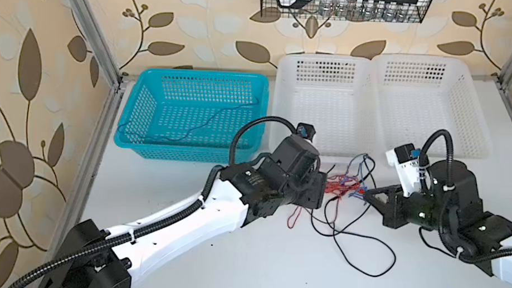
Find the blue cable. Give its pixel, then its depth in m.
(219, 114), 1.143 m
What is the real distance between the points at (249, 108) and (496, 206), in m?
0.67
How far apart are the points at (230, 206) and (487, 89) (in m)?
0.97
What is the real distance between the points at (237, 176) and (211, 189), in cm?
5.5
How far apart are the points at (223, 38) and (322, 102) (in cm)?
33.6
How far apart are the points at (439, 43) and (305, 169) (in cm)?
72.6
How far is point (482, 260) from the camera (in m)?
0.58
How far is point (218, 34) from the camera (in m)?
1.14
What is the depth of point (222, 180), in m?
0.57
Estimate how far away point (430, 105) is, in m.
1.16
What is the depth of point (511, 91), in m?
1.25
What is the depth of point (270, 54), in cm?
119.6
